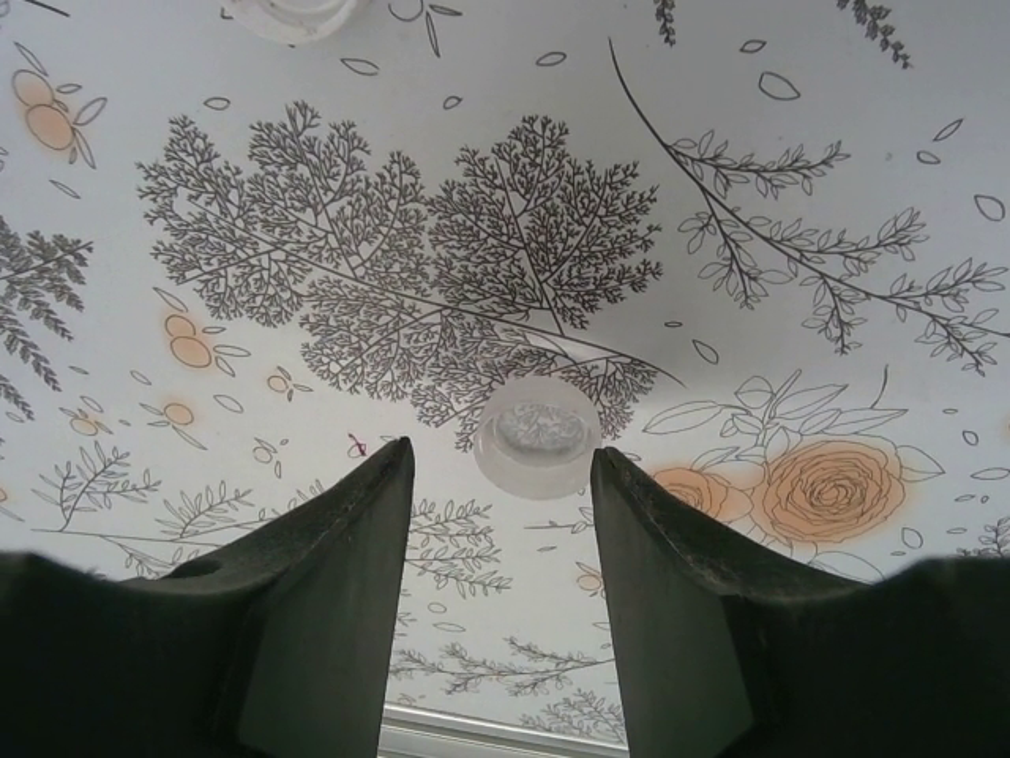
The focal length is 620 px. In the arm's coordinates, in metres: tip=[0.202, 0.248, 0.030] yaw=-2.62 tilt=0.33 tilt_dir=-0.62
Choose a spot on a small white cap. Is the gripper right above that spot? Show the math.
Small white cap: pixel (538, 433)
Spot straight below the gripper: (512, 408)
Gap right in the image: about 0.007 m
Gap up in the image: about -0.008 m
Image right, in the arm's axes = (cos(yaw), sin(yaw)) = (cos(-2.62), sin(-2.62)) = (-0.867, -0.498)
Image up, in the arm's axes = (-sin(yaw), cos(yaw)) = (0.498, -0.867)
Move = gap right * image right + gap up * image up = 0.007 * (-0.867, -0.498) + (-0.008) * (0.498, -0.867) = (-0.010, 0.003) m
Goal = tip + move = (0.202, 0.248) + (-0.010, 0.003) = (0.192, 0.251) m
Length of the move = sqrt((-0.010)^2 + 0.003^2) = 0.010 m
Lined up (within 0.02 m)? 0.010 < 0.02, so yes
